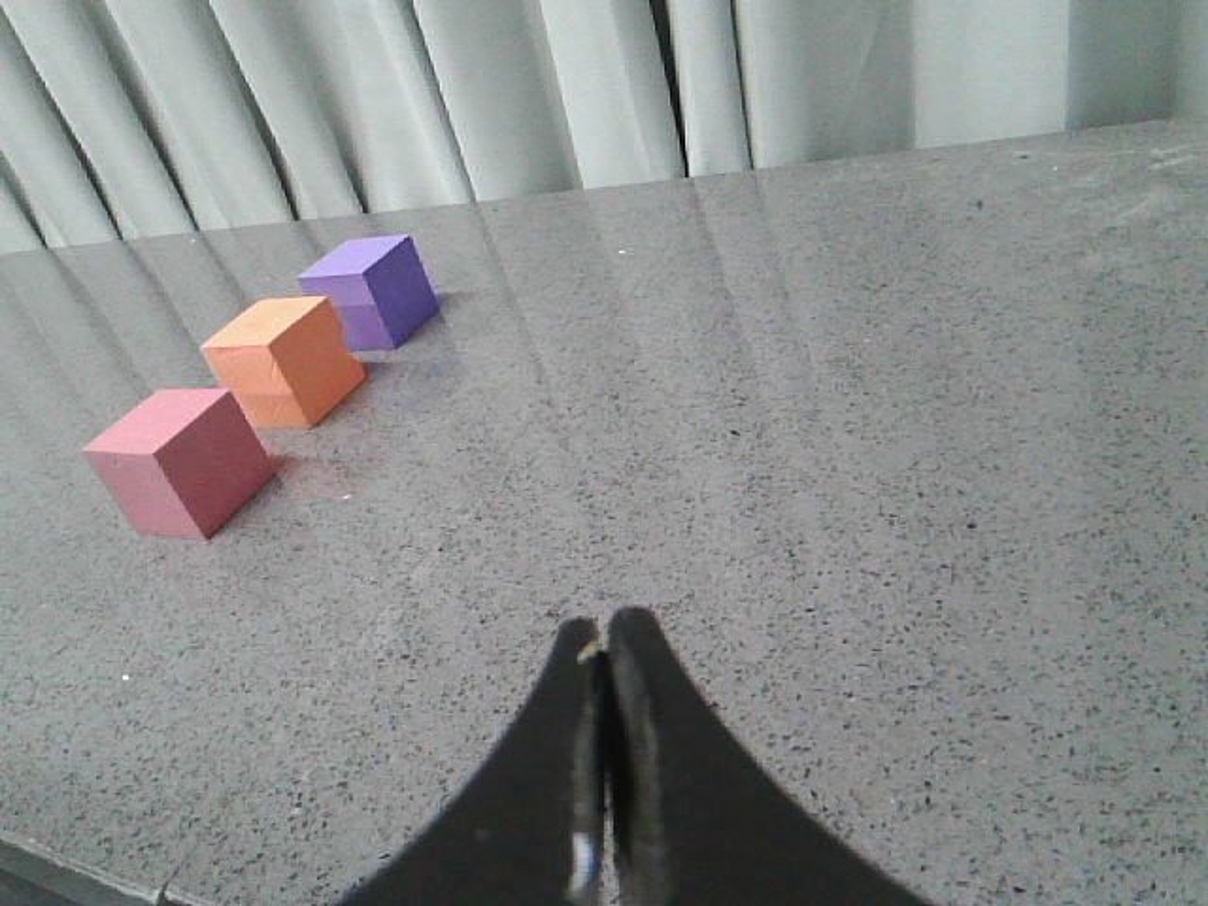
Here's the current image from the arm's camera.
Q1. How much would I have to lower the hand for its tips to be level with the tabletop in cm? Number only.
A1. 17.0

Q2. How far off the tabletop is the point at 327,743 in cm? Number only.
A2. 0.0

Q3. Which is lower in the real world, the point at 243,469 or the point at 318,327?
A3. point at 243,469

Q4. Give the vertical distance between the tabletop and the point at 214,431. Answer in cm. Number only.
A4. 4.7

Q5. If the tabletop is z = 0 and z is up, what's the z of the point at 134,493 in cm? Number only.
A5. 3.1

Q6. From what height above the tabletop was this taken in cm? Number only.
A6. 25.8

